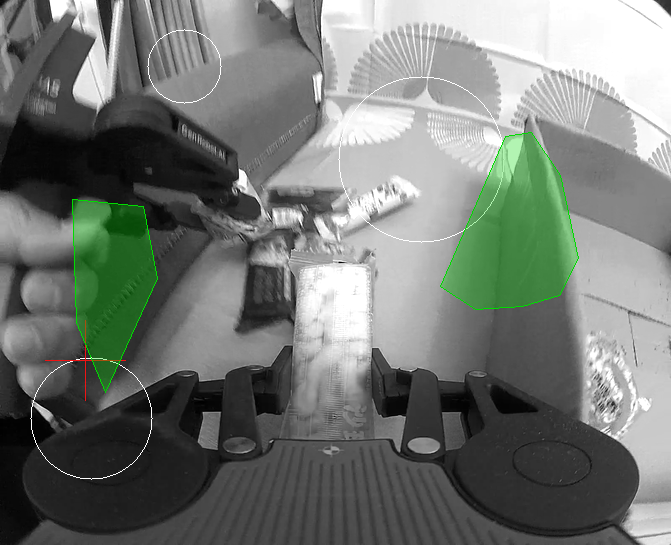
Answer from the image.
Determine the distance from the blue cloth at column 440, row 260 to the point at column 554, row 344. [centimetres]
approx. 19.4 cm
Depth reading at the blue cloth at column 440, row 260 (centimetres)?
approx. 29.7 cm
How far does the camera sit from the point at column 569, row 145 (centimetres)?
approx. 24.1 cm
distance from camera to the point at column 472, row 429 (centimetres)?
approx. 7.2 cm
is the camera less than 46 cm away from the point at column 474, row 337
yes
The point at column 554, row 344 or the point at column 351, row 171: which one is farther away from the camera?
the point at column 351, row 171
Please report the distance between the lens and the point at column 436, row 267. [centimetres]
approx. 29.2 cm
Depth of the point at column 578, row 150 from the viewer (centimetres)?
approx. 23.9 cm
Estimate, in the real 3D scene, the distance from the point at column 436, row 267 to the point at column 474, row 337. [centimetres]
approx. 8.2 cm
